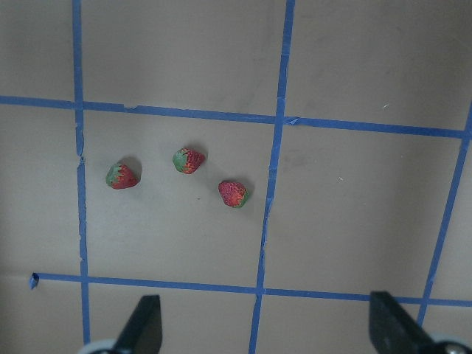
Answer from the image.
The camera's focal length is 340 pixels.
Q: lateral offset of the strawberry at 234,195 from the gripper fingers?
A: left 17 millimetres
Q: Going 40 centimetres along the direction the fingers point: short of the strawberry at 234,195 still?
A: no
